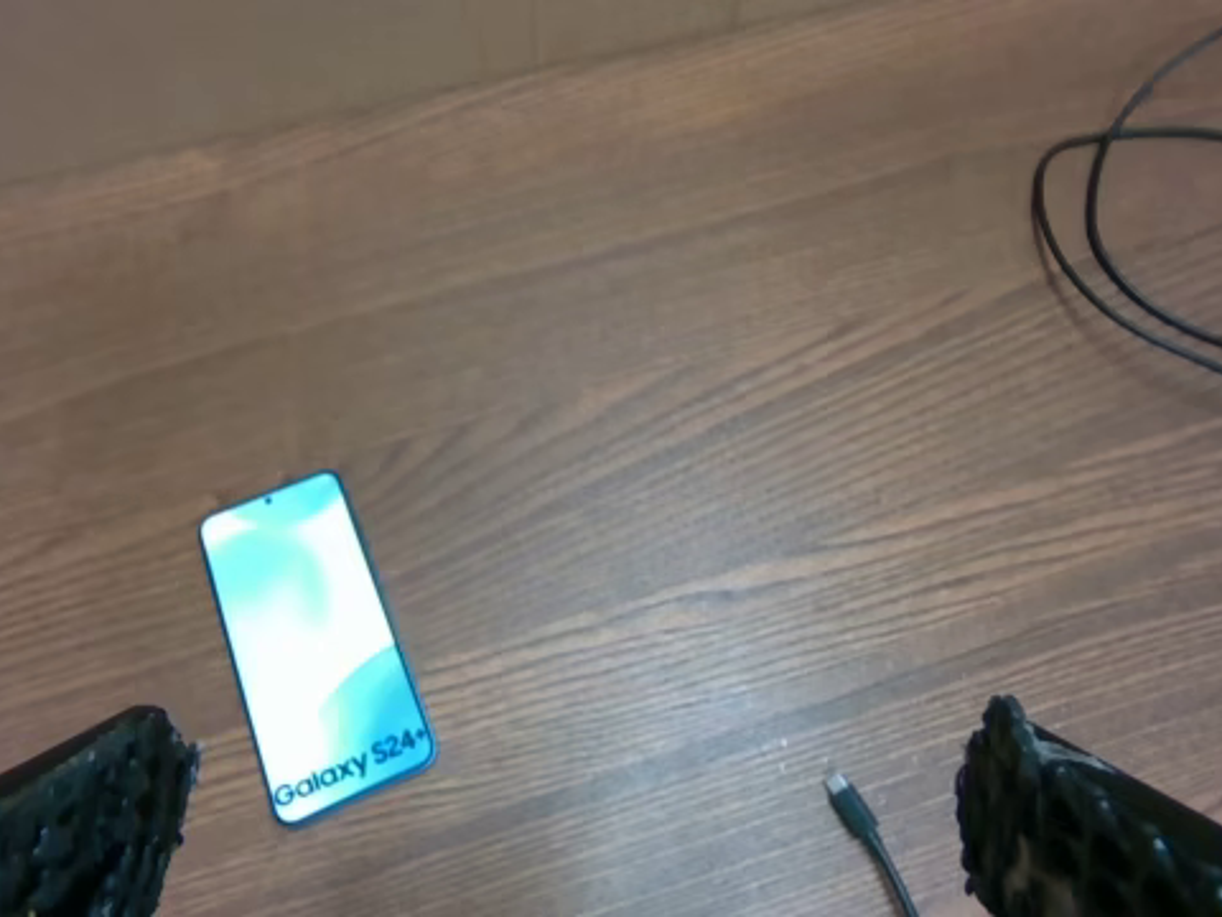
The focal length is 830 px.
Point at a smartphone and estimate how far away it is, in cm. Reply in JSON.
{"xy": [324, 678], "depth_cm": 38.4}
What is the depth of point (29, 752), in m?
0.377
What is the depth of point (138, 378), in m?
0.463
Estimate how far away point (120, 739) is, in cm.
8.4
